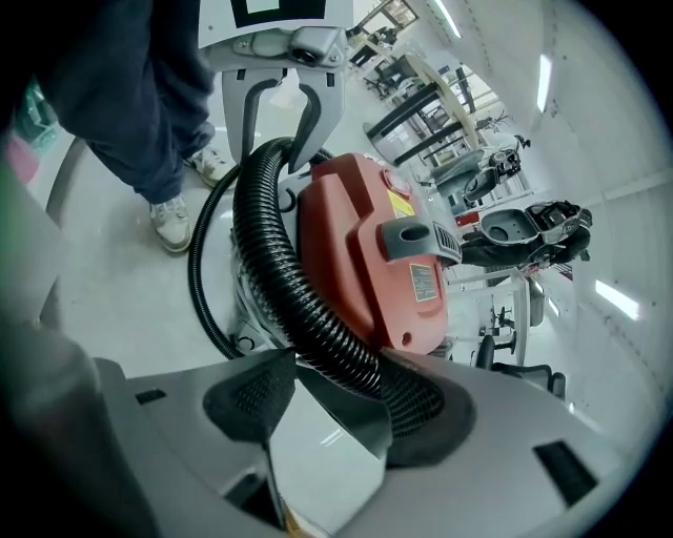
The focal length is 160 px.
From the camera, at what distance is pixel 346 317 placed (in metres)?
0.113

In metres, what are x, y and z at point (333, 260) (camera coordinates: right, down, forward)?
(-0.001, -0.010, 0.123)

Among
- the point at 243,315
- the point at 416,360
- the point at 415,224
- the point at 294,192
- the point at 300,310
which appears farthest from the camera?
the point at 243,315

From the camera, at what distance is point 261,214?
0.307ft

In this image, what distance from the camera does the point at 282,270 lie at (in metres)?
0.089

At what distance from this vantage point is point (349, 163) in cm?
15.9

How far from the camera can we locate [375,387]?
0.318 ft

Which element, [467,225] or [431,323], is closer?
[431,323]

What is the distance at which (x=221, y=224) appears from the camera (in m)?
0.422

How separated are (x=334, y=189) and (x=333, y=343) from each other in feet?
0.453

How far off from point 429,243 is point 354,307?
0.073 meters

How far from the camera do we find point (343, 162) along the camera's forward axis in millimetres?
164

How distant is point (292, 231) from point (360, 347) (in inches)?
5.16

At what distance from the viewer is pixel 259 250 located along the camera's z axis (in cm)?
8.9

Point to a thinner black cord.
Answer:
(197,283)

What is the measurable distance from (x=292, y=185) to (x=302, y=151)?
0.180 feet

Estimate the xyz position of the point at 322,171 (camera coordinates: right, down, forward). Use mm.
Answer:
(-17, -128, 181)

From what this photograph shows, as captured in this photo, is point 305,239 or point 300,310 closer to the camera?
point 300,310
